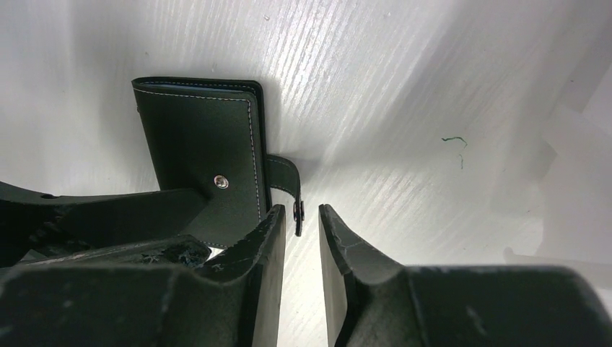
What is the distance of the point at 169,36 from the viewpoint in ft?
0.536

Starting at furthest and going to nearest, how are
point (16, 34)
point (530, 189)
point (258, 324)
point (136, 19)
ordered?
point (16, 34) > point (136, 19) > point (530, 189) > point (258, 324)

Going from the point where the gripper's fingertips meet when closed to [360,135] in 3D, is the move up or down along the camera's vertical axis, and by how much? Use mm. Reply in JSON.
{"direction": "up", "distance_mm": 36}

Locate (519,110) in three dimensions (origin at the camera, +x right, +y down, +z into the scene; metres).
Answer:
(0.089, -0.027, 0.128)

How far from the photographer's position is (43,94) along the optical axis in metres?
0.214

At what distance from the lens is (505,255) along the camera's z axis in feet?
0.526

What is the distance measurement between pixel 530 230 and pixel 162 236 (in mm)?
195

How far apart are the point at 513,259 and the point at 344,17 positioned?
14.6 cm

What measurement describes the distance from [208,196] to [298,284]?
0.090m

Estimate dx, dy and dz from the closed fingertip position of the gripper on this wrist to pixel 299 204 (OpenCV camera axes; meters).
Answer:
(-0.001, 0.001, 0.033)

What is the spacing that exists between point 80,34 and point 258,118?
123 millimetres

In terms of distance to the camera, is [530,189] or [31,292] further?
[530,189]

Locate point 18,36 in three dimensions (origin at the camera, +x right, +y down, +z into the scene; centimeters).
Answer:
(-18.1, -8.7, 19.6)

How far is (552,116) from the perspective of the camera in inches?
4.92

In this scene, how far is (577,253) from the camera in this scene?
14.8 cm

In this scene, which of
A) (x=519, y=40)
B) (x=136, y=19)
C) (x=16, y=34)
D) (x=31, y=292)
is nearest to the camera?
(x=31, y=292)

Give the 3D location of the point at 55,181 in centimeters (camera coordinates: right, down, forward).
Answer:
(-20.9, 0.6, 26.0)

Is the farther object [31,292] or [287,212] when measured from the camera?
[287,212]

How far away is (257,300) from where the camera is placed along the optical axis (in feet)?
0.200

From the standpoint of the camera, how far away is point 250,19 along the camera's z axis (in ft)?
0.477

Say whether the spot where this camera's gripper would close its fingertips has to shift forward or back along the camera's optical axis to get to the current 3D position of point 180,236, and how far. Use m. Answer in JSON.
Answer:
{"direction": "back", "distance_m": 0.023}

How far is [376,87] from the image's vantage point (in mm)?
142

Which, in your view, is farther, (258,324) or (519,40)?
(519,40)

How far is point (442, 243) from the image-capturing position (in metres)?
0.169

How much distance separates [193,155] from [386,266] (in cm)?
13.6

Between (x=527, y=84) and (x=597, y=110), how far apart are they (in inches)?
1.06

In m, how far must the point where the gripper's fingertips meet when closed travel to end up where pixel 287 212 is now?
0.045
